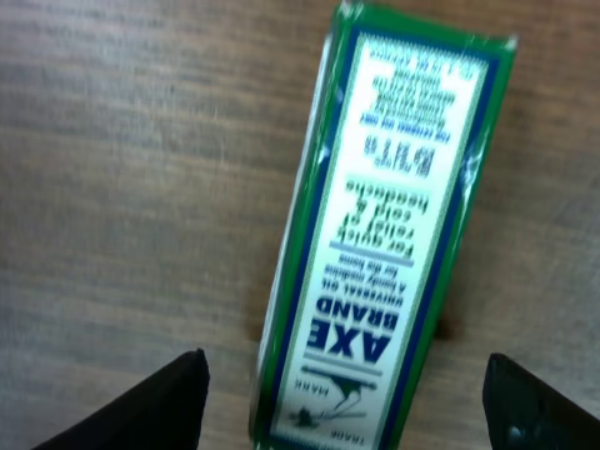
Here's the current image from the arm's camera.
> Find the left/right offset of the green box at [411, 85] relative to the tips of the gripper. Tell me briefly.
About 0.011 m to the right, I think.
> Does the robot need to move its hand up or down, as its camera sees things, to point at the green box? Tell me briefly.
Up in the wrist-cam view.
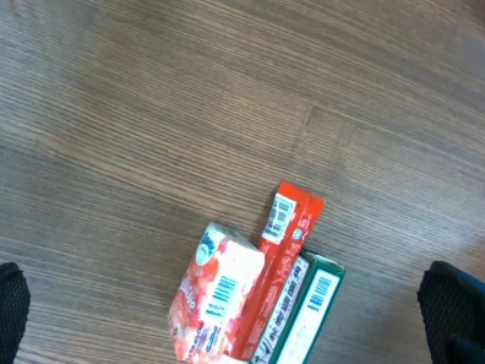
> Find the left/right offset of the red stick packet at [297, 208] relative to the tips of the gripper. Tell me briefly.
About 0.050 m to the right, I think.
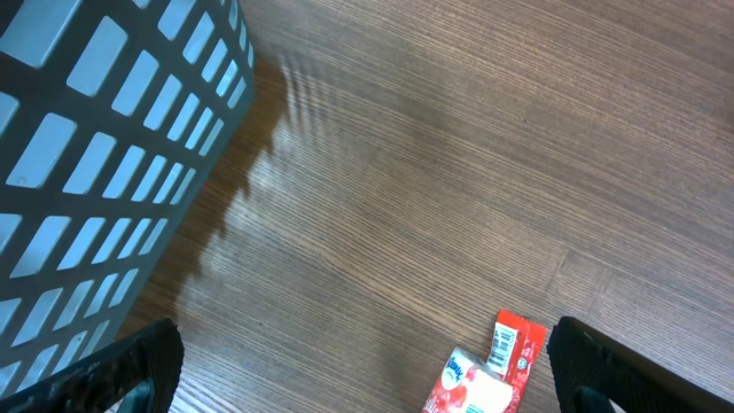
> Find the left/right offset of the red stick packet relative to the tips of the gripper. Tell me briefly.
About 0.110 m to the right, I think.
